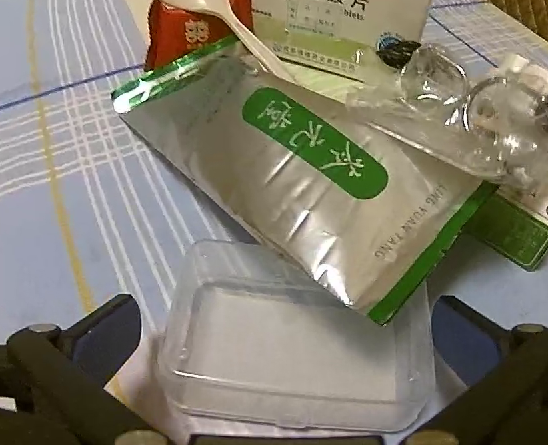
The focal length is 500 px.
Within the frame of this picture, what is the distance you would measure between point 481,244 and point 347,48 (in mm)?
141

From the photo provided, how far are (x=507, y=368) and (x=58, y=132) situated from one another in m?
0.241

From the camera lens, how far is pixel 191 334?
0.594 feet

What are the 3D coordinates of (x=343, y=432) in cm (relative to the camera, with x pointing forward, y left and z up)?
(16.0, -2.3, -7.3)

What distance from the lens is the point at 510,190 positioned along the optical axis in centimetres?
19.4

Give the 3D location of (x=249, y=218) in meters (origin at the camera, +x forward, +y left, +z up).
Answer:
(0.168, 0.008, 0.001)

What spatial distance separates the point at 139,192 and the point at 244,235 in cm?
5.5

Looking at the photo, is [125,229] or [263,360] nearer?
[263,360]

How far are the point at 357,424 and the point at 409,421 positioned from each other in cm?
1.9

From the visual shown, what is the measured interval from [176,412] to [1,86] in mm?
227

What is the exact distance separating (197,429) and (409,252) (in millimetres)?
92

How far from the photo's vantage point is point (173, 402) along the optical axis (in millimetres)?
163

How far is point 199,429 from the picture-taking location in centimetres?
15.7

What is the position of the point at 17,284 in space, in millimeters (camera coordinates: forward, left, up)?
(187, 107, -28)

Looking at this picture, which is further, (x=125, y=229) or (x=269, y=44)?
(x=269, y=44)

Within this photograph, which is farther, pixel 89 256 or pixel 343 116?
pixel 89 256

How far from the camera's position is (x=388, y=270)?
146 mm

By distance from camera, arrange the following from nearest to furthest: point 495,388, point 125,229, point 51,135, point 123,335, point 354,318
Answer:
point 495,388, point 123,335, point 354,318, point 125,229, point 51,135

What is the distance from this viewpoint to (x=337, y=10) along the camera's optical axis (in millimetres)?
265

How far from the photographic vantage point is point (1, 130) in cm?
24.4

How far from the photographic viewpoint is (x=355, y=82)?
290 millimetres

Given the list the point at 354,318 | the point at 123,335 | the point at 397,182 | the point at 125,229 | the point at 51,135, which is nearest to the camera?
the point at 123,335

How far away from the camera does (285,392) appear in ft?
0.553
